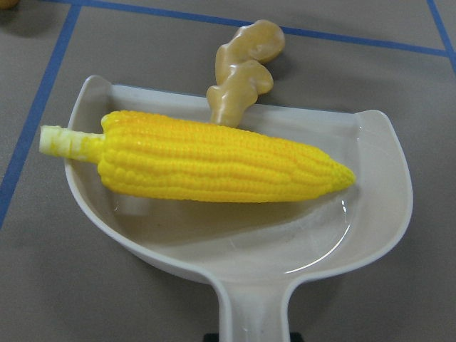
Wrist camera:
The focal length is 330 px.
Query: Suppose a cable pulls the yellow corn cob and the tan ginger root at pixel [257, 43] toward the lens at the same speed. Does the tan ginger root arrive first?
Result: no
Query: To approach the tan ginger root from the side away from the yellow corn cob, do I come in from the left or right, in the camera view?
Result: right
Query: Moving straight from the camera at a steady speed, which of the tan ginger root or the yellow corn cob would be reached sooner?
Result: the yellow corn cob
Query: What sign is the yellow corn cob's horizontal offset from centre if leftward counts as positive, positive or negative?
Result: positive
